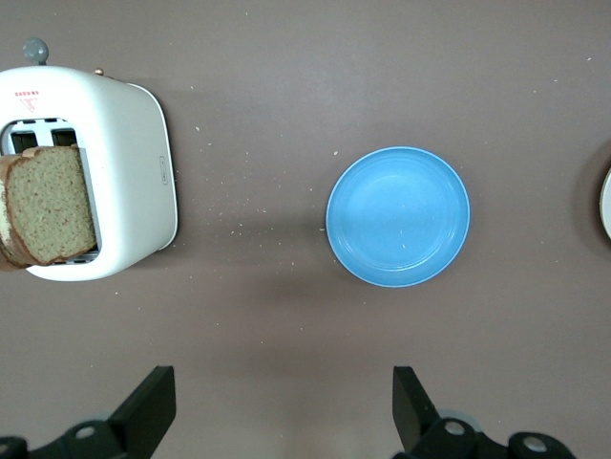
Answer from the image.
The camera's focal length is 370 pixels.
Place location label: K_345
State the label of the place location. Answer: The place location label is K_345.
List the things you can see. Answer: Toaster, bread, blue plate, black gripper fingers, crumbs, part of a white object
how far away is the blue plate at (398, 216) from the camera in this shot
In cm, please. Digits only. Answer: 52.9
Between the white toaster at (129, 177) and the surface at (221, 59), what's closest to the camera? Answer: white toaster at (129, 177)
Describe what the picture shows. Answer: A gripper's view looks down on a grayish-brown surface with a white toaster holding sliced bread on the left, a round blue plate near the middle, and the edge of a white object on the right.
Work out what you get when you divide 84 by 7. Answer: Dividing 84 by 7 gives 12.
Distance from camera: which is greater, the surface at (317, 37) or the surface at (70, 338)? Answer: surface at (70, 338)
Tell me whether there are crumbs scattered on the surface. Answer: Yes, small crumbs are scattered on the surface.
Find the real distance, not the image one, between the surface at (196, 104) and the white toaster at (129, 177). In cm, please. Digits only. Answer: 16.3
